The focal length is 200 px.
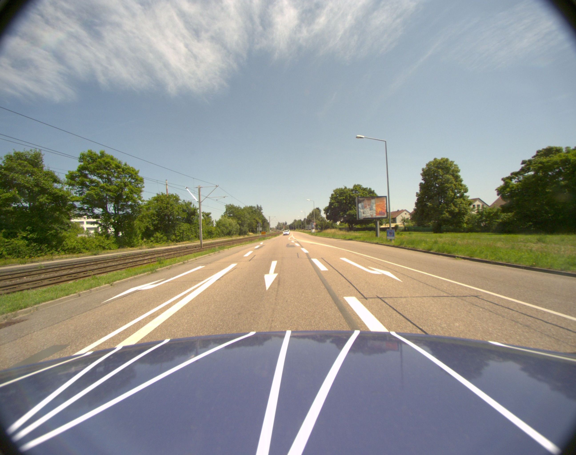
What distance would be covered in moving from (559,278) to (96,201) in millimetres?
34443

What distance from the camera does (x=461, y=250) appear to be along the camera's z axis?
1079cm

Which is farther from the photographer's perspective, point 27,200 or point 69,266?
point 27,200

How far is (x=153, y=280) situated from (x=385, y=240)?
1969 centimetres

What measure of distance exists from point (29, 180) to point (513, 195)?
50200mm

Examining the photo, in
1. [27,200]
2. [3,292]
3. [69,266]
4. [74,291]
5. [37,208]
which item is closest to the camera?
[74,291]

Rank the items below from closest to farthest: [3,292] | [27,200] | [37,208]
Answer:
[3,292] < [27,200] < [37,208]

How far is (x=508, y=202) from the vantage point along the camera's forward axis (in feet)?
89.3

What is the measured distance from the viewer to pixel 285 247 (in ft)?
62.2

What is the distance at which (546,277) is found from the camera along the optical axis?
6.52 meters

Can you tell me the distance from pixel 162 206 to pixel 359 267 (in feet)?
107

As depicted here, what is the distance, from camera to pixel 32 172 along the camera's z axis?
16306 millimetres

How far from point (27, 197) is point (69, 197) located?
7.82 feet

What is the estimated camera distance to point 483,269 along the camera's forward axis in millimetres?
7937

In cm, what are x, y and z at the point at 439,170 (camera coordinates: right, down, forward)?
(2855, -1132, 3851)

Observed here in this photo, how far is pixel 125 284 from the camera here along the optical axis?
24.3 ft

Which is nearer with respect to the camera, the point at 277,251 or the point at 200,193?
the point at 277,251

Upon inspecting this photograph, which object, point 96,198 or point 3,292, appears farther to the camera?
point 96,198

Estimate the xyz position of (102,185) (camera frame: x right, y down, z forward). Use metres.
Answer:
(-20.02, -4.71, 21.70)

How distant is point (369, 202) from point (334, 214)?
3827cm

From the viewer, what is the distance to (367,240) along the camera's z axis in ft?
71.9

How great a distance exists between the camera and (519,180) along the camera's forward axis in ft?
91.9

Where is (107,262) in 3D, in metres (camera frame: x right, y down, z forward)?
(-13.33, 2.40, 14.80)
